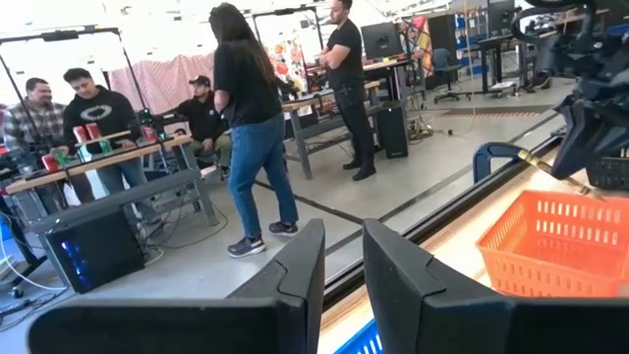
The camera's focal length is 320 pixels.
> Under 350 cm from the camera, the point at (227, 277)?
Yes
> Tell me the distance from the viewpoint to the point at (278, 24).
395.2 cm
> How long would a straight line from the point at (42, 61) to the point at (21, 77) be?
21.7 cm
